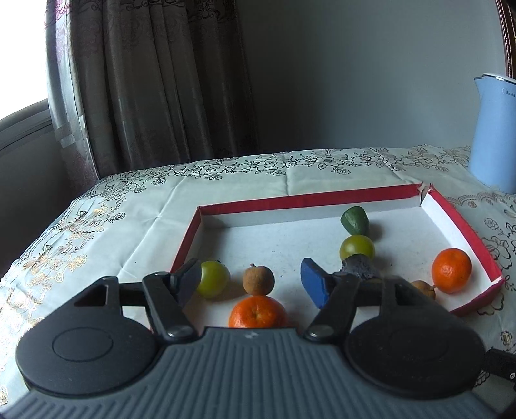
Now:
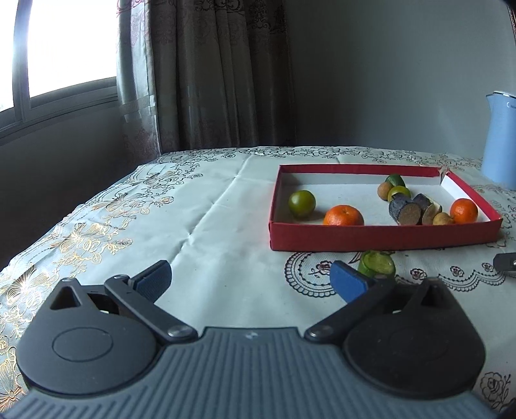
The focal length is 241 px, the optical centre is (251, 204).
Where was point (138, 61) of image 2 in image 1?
[65, 79]
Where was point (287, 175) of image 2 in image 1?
[209, 218]
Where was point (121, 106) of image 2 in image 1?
[56, 131]
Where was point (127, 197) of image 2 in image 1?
[51, 252]
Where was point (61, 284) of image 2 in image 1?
on the gripper
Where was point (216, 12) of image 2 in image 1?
[150, 9]
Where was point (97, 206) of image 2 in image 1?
[26, 265]
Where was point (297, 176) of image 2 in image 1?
[222, 218]
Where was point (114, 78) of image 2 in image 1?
[47, 100]
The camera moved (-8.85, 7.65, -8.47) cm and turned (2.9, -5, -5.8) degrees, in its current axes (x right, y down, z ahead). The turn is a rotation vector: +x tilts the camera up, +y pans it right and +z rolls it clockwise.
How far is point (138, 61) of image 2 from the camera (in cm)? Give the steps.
Match in image 1: (65, 79)
Lens distortion: too large to triangulate
Depth by eye ≈ 59.4 cm
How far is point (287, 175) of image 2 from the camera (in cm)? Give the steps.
Match in image 1: (209, 218)
Lens distortion: small
With the camera's turn undone = (209, 218) rotated by (-2.9, 5, 5.8) degrees = (228, 227)
Disparity in x = 228 - 287 = -59 px
Pixels from centre = 228 - 251 = -23 px
Depth = (focal length * move right - pixels from centre * move ahead) / disparity = (241 * (-8.85) - (-23) * (-8.47)) / (-59) = (-2132.85 - 194.81) / (-59) = -2327.66 / (-59) = 39.5 cm
